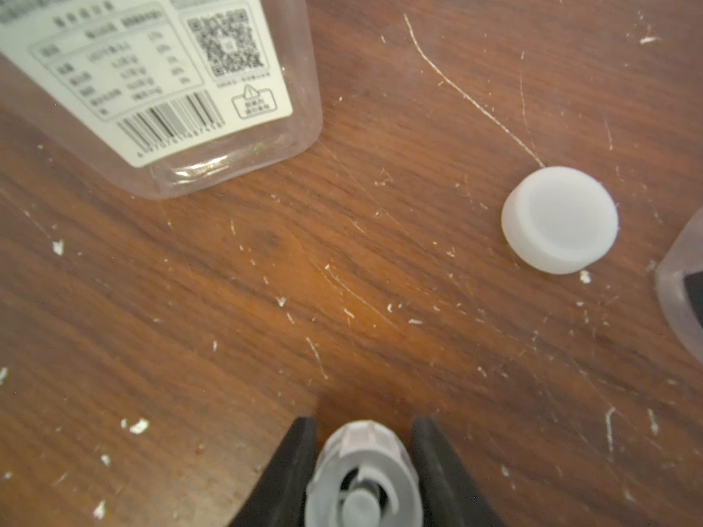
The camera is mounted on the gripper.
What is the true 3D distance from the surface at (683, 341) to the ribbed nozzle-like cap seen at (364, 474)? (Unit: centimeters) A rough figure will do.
14 centimetres

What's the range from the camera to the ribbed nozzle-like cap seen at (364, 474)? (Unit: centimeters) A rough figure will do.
7 centimetres

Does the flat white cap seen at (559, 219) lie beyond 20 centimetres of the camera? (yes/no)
no

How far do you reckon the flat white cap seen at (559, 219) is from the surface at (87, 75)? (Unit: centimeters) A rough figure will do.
16 centimetres

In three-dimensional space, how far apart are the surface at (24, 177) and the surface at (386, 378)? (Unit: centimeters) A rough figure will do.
18 centimetres

